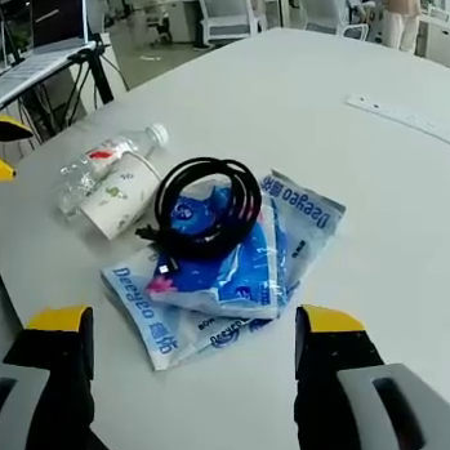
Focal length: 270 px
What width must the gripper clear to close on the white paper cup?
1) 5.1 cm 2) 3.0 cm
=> 1)
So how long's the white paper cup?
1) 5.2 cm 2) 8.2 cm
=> 2)
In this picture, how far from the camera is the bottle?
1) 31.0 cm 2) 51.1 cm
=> 1)
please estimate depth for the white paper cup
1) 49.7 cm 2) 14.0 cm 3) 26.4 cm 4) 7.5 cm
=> 3)
